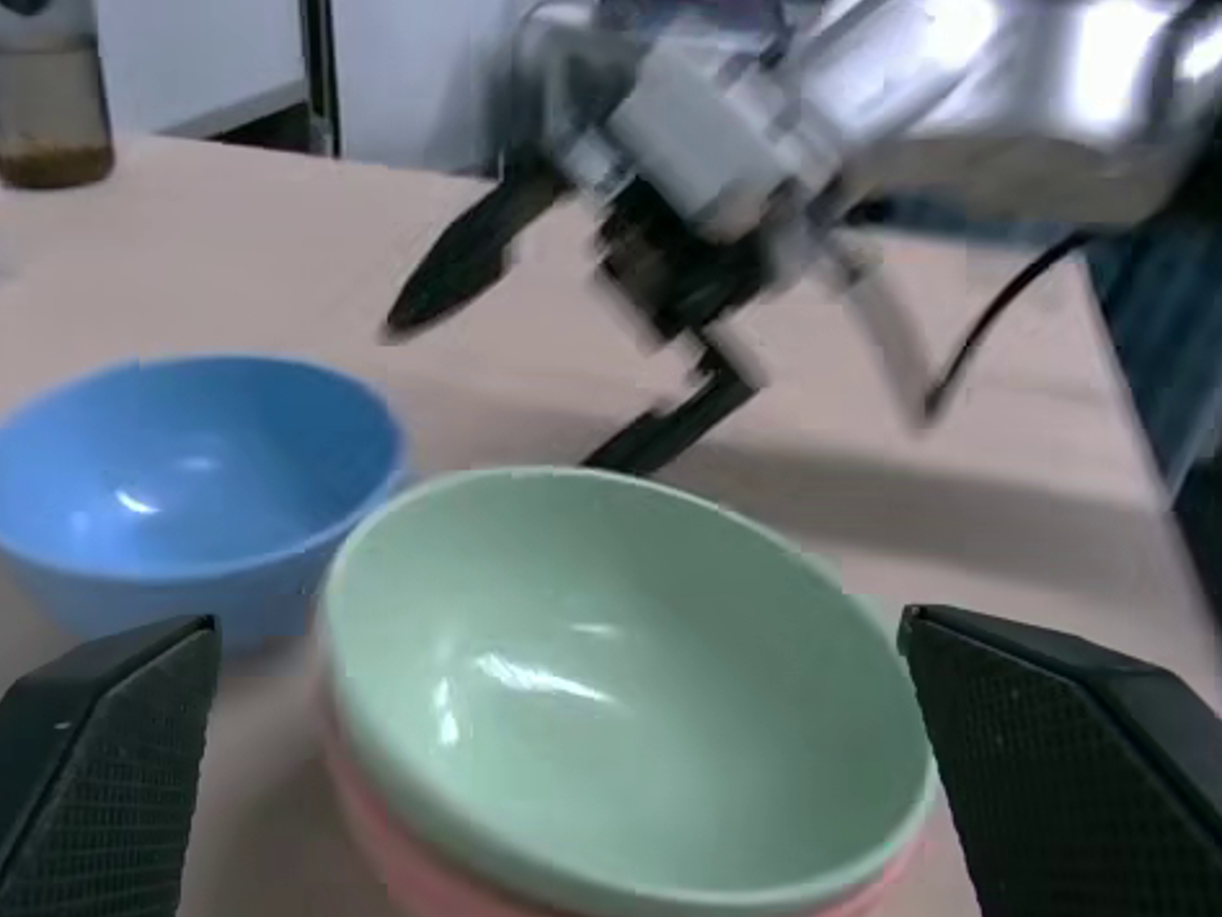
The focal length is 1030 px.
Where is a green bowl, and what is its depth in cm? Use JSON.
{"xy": [611, 696], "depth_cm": 28.5}
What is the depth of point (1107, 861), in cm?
7.0
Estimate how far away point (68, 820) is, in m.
0.066
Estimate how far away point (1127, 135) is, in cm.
29.7
